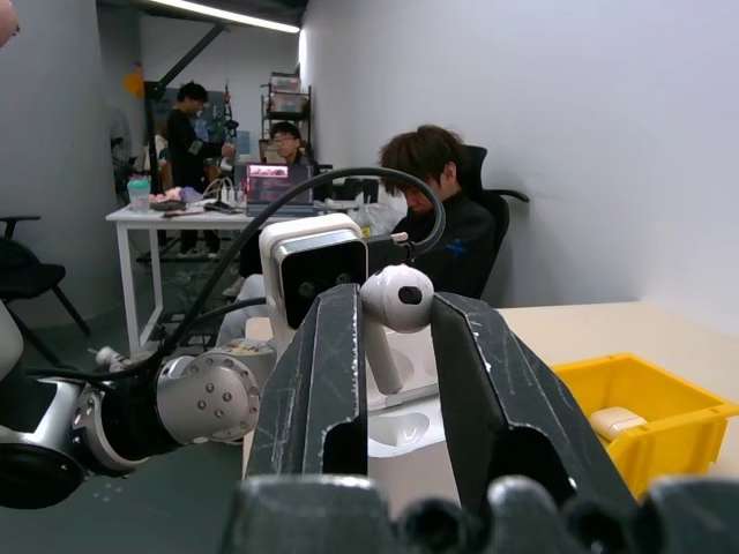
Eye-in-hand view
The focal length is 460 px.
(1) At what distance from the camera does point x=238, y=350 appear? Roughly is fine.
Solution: Around 28 centimetres
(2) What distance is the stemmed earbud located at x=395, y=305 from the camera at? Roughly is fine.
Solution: Around 10 centimetres
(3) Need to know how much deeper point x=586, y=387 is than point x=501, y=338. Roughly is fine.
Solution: Around 39 centimetres
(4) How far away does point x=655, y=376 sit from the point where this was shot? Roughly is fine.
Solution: Around 47 centimetres
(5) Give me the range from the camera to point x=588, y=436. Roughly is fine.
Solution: Around 6 centimetres
